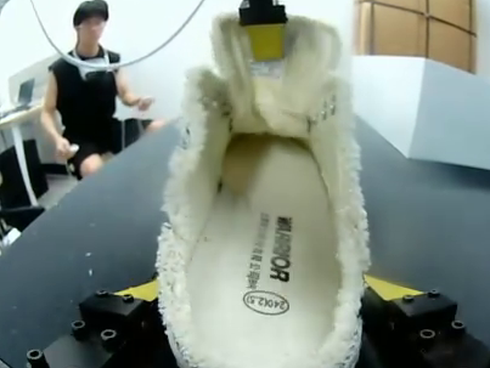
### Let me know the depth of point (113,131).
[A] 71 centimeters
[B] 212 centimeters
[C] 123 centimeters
C

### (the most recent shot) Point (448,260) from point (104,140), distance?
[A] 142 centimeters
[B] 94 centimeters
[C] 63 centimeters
A

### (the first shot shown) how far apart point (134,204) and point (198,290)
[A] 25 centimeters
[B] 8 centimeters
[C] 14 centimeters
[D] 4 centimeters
C

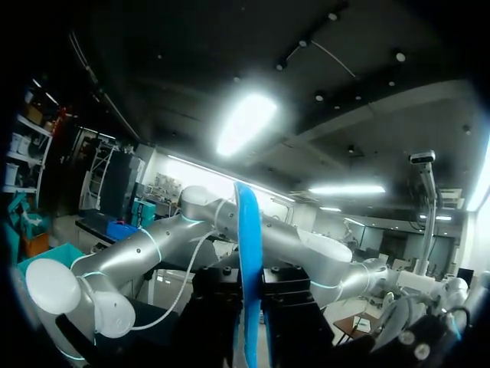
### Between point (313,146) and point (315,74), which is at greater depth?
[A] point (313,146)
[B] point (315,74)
A

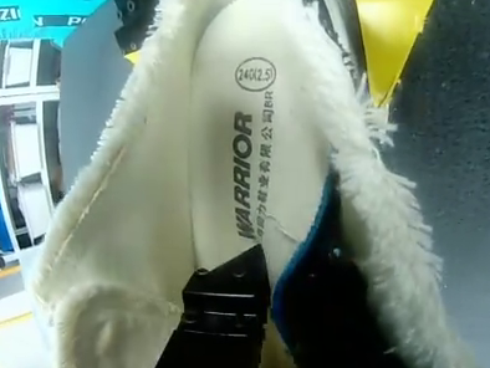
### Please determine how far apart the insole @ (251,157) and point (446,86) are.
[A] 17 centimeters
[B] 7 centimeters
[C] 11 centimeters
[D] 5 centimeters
B

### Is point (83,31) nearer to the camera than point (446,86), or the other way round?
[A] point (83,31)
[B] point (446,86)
B

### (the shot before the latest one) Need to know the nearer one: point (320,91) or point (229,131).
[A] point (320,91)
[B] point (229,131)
A

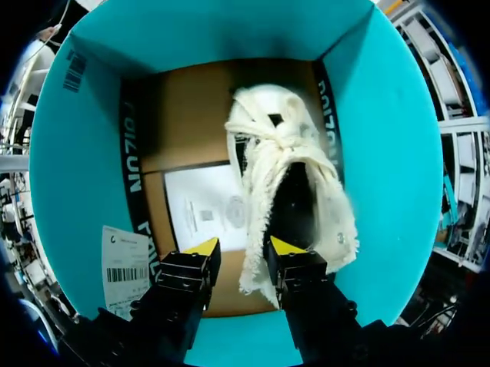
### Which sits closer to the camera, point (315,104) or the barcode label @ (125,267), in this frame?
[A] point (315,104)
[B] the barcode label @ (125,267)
B

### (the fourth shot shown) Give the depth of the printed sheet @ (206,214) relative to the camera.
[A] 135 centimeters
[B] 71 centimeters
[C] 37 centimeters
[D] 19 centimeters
D

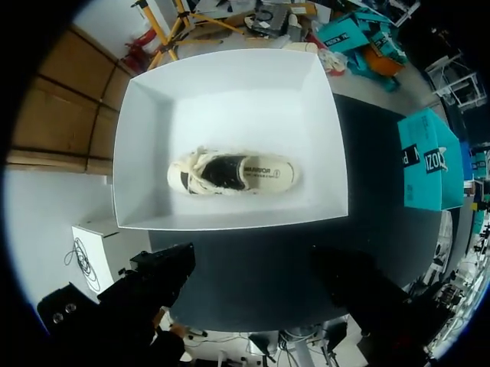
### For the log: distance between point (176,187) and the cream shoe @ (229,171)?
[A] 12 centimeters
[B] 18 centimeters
A

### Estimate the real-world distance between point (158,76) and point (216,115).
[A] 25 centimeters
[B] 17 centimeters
B

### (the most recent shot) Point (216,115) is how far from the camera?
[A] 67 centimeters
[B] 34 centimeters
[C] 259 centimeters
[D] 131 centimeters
B

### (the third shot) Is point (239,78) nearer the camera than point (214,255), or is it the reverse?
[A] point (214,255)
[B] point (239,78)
B

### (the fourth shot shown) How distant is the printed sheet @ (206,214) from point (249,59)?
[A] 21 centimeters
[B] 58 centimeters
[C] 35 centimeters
A

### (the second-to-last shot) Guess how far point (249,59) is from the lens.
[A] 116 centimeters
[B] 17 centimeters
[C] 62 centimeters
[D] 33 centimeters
B

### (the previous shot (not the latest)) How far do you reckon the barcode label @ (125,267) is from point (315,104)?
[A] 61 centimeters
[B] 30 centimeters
B

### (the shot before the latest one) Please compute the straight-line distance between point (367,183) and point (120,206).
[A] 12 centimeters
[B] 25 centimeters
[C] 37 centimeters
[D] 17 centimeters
B

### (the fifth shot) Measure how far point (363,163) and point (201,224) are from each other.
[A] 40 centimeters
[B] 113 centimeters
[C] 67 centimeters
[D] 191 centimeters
A

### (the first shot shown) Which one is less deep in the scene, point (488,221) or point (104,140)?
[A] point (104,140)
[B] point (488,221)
B

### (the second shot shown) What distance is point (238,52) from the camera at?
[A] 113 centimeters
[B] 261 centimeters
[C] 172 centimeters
A

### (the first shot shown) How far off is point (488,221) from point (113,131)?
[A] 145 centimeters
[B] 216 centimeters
A

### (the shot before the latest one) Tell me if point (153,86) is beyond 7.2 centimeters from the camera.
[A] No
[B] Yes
B

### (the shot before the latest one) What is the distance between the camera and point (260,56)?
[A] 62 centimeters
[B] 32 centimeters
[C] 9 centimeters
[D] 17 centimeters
D

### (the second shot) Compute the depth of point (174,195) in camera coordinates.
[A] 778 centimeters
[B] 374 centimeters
B

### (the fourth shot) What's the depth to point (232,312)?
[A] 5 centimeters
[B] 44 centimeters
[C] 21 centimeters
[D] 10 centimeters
C

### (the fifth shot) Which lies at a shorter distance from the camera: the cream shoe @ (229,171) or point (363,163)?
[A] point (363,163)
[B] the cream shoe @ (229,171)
B

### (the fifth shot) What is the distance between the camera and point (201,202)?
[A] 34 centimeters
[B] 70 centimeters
A

